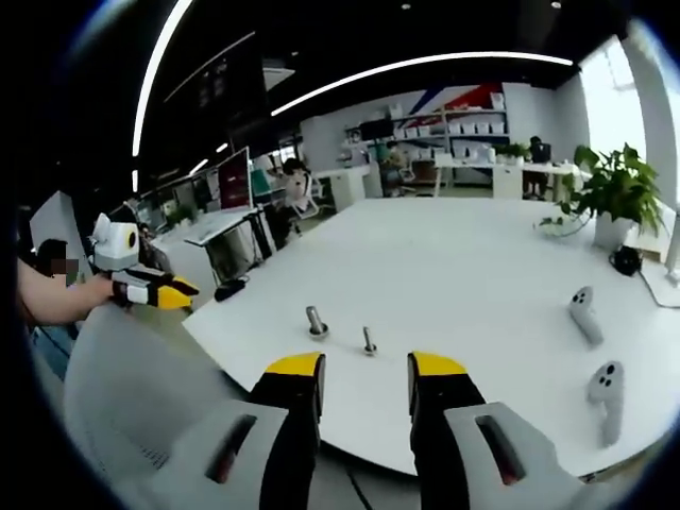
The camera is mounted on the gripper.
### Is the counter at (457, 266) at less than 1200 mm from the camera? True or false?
true

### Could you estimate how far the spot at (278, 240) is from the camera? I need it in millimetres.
The depth is 2822 mm.

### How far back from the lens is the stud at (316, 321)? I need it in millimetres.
Estimated at 378 mm.

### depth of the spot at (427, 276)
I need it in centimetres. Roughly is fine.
Depth: 51 cm.

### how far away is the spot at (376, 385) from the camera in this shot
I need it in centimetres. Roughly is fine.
The spot at (376, 385) sits about 29 cm away.

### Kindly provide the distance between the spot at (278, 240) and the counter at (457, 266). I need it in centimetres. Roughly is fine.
Close to 264 cm.

